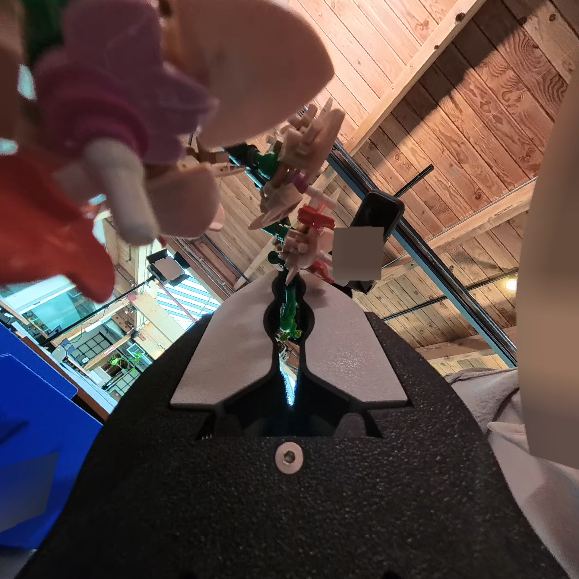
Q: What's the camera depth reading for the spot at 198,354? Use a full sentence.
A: In camera coordinates, the spot at 198,354 has a depth of 7.8 cm.
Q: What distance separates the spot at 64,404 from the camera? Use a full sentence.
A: The distance between the lens and the spot at 64,404 is 20.7 cm.
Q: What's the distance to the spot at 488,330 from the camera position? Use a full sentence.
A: By my estimate, the spot at 488,330 is 218.5 cm from the camera.
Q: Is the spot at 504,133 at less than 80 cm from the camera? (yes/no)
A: no
